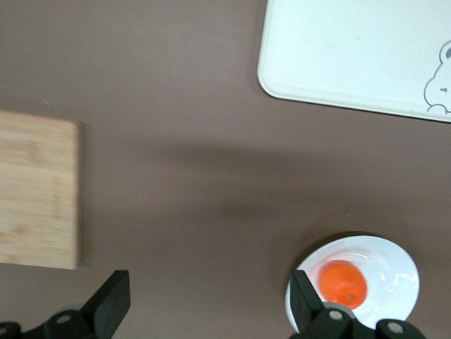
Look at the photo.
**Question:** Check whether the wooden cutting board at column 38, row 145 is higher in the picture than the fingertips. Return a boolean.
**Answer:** True

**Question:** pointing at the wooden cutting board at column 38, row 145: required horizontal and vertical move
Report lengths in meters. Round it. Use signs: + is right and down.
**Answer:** -0.26, -0.08

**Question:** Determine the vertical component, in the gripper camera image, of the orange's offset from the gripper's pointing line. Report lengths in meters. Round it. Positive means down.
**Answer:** 0.14

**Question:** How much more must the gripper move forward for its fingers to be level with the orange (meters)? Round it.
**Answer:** 0.26

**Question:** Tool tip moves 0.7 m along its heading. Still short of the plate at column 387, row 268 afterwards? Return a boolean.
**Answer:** False

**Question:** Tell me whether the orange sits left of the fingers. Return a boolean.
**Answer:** False

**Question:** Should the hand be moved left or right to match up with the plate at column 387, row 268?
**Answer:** right

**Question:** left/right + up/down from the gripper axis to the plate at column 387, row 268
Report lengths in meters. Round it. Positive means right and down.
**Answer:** 0.28, 0.12

